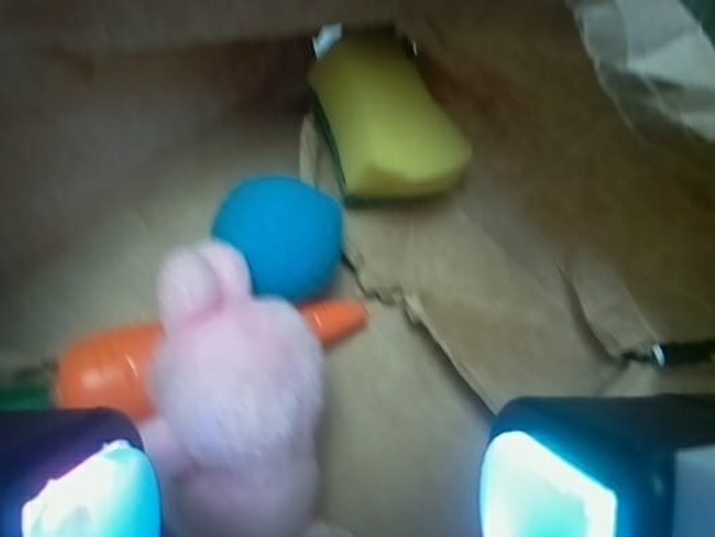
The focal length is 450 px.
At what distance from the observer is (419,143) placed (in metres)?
0.148

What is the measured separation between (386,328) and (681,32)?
0.112 meters

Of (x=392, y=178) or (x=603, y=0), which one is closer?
(x=603, y=0)

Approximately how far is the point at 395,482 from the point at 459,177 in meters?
0.106

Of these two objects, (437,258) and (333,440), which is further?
(437,258)

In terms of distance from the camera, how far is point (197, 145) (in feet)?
0.527

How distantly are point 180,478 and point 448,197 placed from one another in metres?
0.137

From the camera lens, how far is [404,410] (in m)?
0.152

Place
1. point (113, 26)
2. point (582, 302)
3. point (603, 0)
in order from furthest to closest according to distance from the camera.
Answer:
point (582, 302), point (113, 26), point (603, 0)

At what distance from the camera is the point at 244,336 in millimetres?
99

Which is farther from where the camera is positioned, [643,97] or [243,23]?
[243,23]

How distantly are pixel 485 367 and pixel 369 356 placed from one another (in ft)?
0.131

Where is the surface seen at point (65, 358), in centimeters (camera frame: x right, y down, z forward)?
(-7.9, 2.4, 11.2)

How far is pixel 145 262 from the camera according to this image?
0.476ft

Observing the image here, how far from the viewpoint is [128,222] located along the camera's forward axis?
0.482 ft

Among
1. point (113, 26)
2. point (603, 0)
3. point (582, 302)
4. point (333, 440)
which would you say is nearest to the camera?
point (603, 0)

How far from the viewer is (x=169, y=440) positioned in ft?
0.301

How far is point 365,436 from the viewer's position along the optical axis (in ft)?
0.480

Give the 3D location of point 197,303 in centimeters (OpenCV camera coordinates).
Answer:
(-3.6, 0.8, 9.9)

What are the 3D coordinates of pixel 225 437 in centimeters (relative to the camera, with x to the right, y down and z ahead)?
(-2.7, 3.5, 9.1)

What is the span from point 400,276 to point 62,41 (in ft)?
0.413

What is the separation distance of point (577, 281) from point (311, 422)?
4.76 inches

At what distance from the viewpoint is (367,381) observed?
15.3 centimetres
